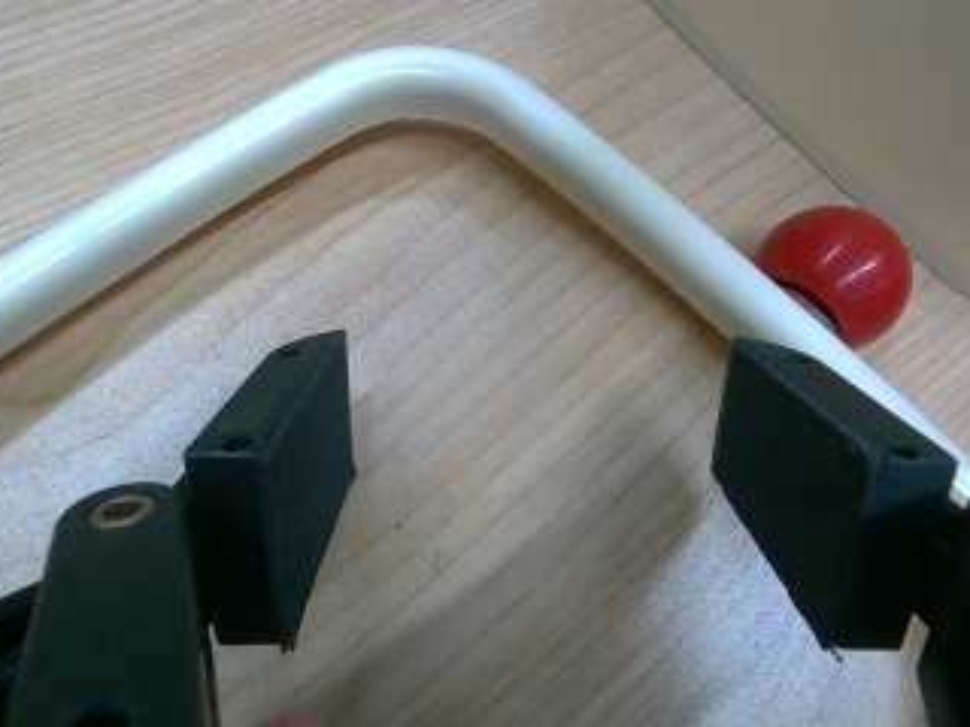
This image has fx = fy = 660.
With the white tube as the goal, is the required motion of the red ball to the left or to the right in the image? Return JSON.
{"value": "left"}
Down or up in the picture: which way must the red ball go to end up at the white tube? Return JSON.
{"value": "up"}
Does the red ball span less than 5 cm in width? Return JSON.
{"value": true}
